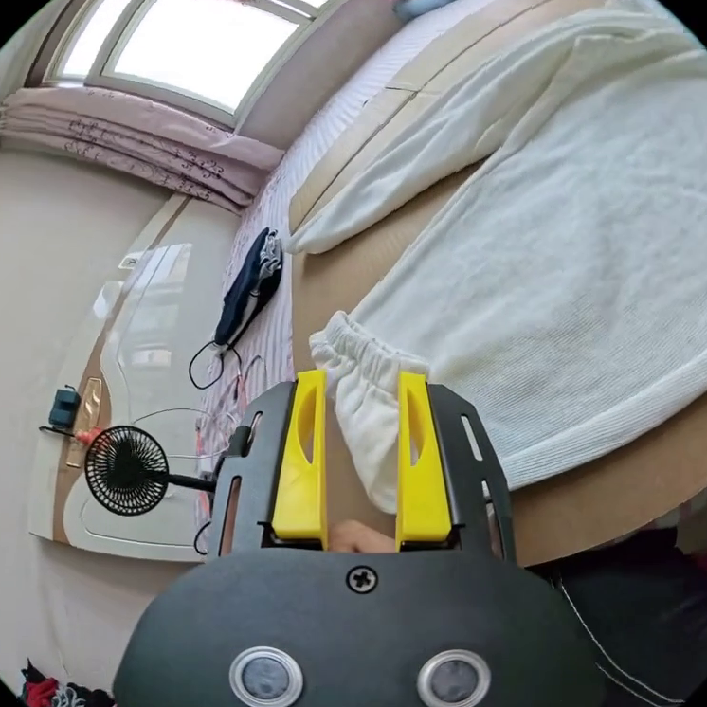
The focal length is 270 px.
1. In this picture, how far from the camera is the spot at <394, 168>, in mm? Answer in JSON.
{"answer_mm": 349}
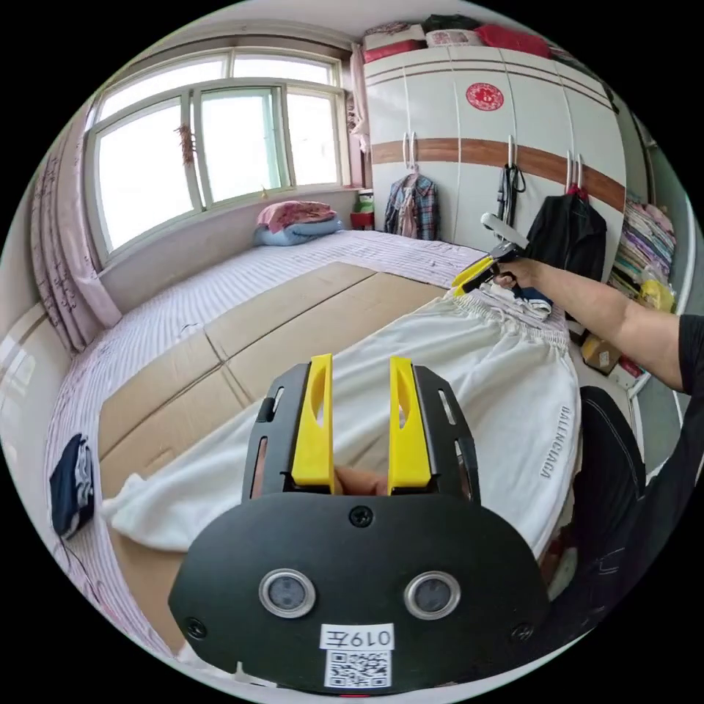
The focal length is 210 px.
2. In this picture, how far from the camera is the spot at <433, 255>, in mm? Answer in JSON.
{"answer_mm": 1003}
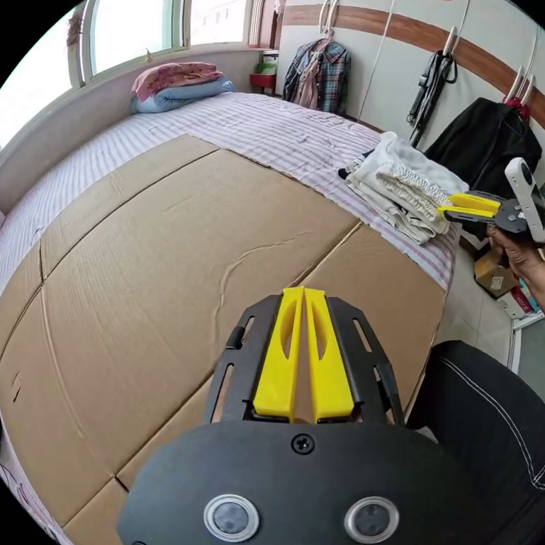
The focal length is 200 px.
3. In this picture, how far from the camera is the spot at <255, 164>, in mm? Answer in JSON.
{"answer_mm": 530}
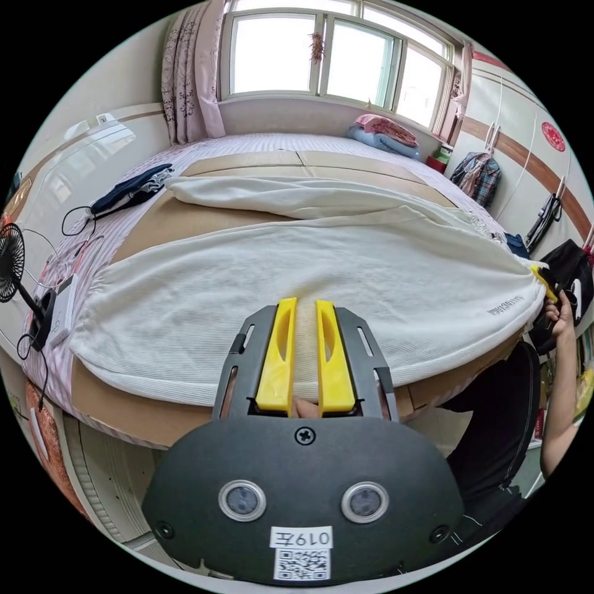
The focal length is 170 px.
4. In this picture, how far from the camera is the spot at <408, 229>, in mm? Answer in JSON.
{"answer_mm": 309}
